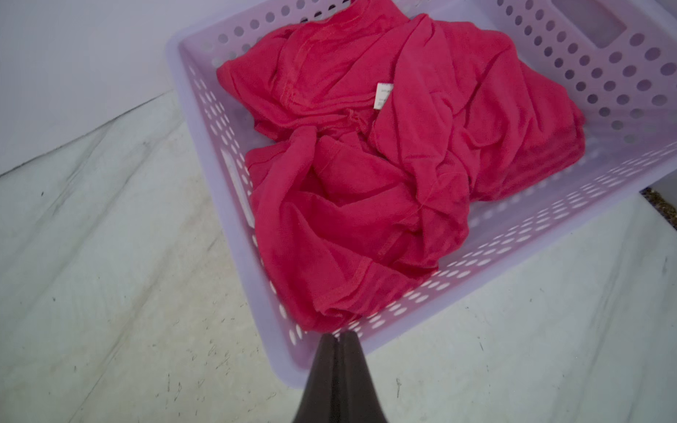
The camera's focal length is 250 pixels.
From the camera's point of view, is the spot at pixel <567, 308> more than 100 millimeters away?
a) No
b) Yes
b)
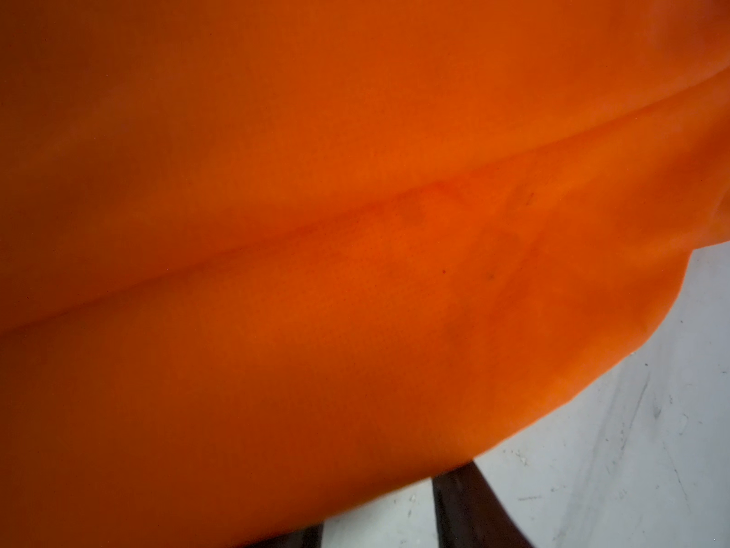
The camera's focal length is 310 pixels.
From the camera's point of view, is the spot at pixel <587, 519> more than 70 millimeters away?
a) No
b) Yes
b)
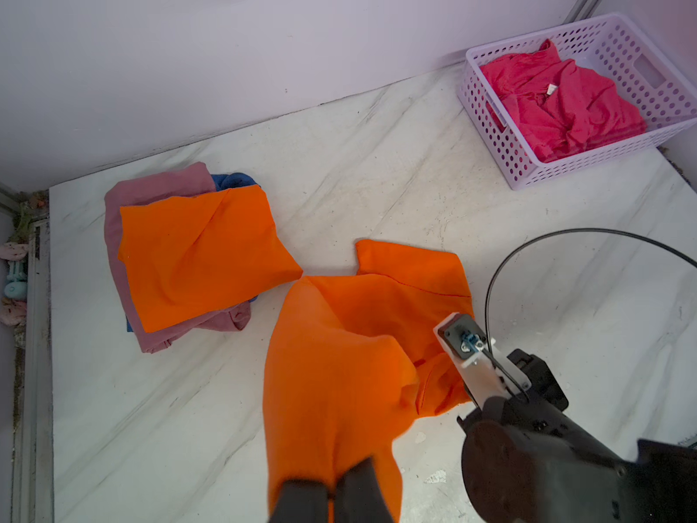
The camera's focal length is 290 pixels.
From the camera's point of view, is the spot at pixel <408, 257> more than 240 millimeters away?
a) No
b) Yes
b)
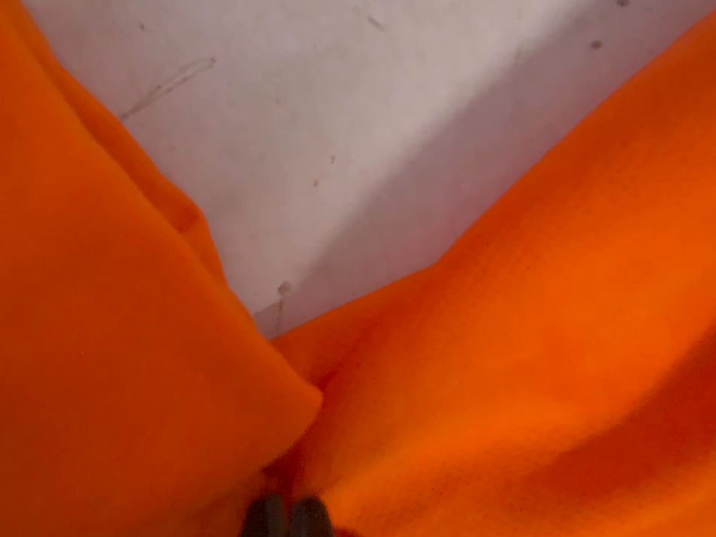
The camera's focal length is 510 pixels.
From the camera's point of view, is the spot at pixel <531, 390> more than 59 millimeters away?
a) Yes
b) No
a)
